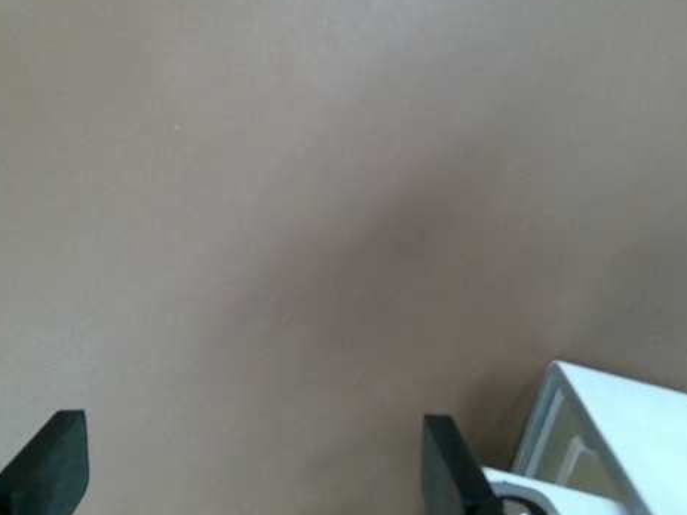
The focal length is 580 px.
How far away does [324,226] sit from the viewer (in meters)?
0.429

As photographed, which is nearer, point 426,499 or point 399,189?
point 426,499

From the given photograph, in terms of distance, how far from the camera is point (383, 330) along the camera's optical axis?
454mm

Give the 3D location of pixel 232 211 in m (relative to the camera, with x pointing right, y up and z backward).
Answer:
(-0.084, 0.035, -0.429)

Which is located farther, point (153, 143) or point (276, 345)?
point (276, 345)

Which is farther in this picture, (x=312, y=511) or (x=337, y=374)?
(x=312, y=511)

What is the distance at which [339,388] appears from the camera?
0.473 meters

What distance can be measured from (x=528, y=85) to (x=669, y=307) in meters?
0.194

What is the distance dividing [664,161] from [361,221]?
0.209m

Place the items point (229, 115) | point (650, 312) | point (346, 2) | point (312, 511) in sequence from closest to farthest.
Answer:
point (346, 2), point (229, 115), point (650, 312), point (312, 511)

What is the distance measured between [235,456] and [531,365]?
0.843ft

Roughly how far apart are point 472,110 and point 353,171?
92 mm

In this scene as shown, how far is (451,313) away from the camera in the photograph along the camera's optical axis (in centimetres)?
44.6

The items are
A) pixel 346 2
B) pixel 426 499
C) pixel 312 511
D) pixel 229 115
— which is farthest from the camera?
pixel 312 511

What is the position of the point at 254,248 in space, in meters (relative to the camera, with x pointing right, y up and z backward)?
(-0.069, 0.007, -0.438)

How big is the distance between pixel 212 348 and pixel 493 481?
230 mm

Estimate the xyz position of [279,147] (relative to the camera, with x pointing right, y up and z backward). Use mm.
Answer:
(-47, 80, -411)

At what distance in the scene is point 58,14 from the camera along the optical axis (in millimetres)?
387

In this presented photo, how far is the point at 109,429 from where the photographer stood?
19.63 inches

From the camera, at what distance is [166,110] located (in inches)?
16.00

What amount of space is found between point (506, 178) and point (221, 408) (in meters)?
0.293

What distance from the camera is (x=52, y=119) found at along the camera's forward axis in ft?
1.352

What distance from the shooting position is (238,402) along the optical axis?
48.2 centimetres
